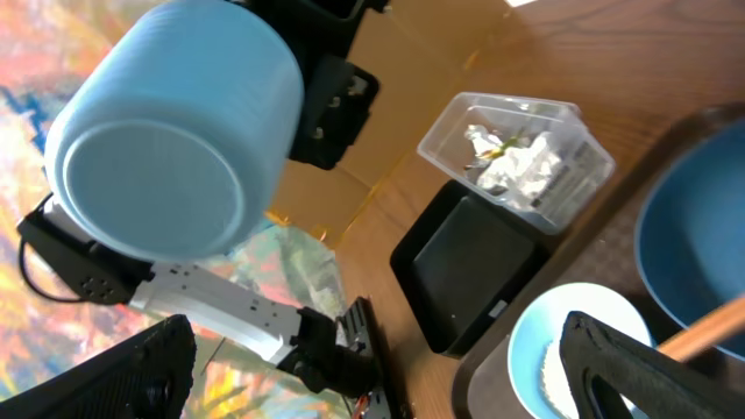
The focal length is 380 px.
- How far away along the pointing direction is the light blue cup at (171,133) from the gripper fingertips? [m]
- 0.021 m.
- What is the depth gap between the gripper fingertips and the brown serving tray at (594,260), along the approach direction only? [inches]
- Around 10.0 in to go.
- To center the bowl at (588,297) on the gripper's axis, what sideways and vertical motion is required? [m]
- You'd move 0.186 m right and 0.132 m down.
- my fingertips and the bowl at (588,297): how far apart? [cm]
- About 29.7 cm from the bowl at (588,297).
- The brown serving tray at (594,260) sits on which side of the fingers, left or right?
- Should be right.
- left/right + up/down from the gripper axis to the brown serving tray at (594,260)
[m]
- Move 0.226 m right and 0.135 m down.
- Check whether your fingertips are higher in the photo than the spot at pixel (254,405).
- Yes.
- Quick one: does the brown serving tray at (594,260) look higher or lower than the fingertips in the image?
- In the image, the brown serving tray at (594,260) appears higher than the fingertips.
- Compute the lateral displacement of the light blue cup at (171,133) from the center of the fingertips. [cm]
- From here, 4.9 cm left.
